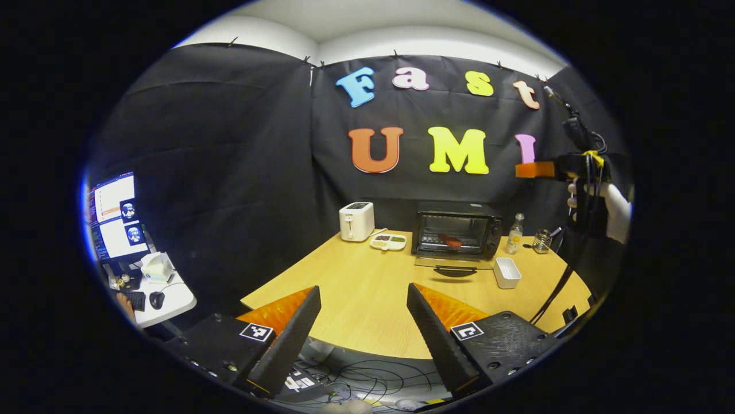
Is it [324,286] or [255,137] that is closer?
[324,286]

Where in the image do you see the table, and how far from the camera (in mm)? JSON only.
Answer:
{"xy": [367, 299], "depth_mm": 429}

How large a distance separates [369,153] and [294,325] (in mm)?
1021

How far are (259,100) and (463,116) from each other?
1.089 meters

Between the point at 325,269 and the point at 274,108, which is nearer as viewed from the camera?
the point at 325,269

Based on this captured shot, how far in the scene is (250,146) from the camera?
26.81 inches

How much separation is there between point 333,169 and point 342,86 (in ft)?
2.172

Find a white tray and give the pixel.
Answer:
(507, 272)

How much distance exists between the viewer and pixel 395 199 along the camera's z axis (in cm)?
100.2

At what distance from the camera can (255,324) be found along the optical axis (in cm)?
7.2

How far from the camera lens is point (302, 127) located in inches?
35.79

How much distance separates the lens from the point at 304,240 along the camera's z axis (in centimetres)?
103.9

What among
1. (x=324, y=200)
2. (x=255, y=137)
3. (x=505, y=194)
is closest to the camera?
(x=255, y=137)

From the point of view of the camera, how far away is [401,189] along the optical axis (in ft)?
3.222

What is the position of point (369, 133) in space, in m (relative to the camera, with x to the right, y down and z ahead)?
(0.020, -0.508, 0.968)

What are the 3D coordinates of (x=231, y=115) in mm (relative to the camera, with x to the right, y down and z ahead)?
(-606, -488, 544)

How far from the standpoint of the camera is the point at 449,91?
76.8 centimetres

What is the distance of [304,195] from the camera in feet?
3.295

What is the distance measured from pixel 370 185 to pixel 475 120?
762mm

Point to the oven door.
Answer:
[453,265]
